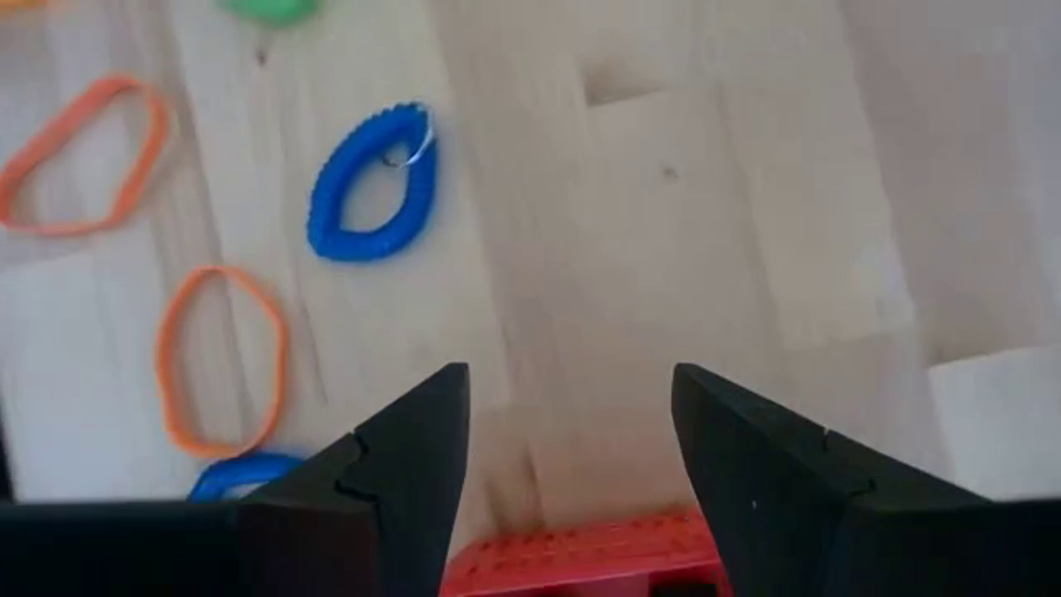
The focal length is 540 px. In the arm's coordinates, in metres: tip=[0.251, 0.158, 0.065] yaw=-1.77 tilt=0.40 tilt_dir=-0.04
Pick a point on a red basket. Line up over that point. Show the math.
Red basket: pixel (614, 558)
Where the gripper would land: (574, 356)
Offset right in the image ~ 0.010 m
Offset up in the image ~ -0.050 m
Image right, in the arm's axes = (cos(yaw), sin(yaw)) = (cos(-1.77), sin(-1.77)) = (-0.198, -0.980)
Image up, in the arm's axes = (-sin(yaw), cos(yaw)) = (0.980, -0.198)
Move = offset right * image right + offset up * image up = 0.010 * (-0.198, -0.980) + (-0.050) * (0.980, -0.198) = (-0.051, 0.000) m
Target = tip + move = (0.251, 0.158) + (-0.051, 0.000) = (0.200, 0.158) m
Length of the move = sqrt((-0.051)**2 + 0.000**2) = 0.051 m
Lined up to begin with (within 0.02 m)? 0.051 >= 0.02, so no
